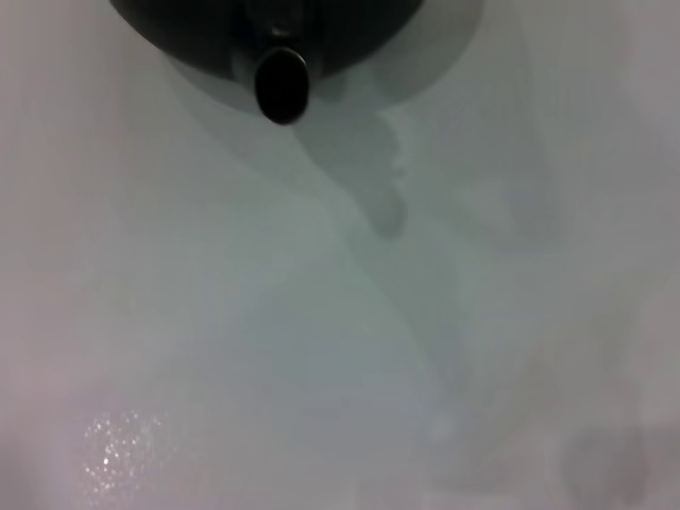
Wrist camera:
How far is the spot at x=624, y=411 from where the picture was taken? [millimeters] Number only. 210
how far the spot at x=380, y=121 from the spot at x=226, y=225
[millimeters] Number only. 69
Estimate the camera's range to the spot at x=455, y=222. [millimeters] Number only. 228
